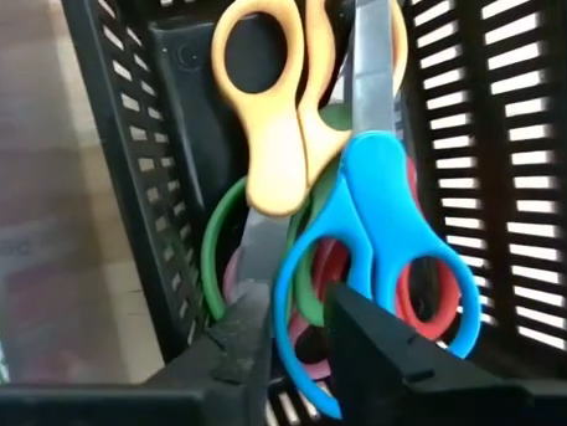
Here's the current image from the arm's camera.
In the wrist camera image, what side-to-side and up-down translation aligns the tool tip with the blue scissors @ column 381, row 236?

Right 2.3 centimeters / up 1.6 centimeters

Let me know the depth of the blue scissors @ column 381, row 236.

11.0 centimeters

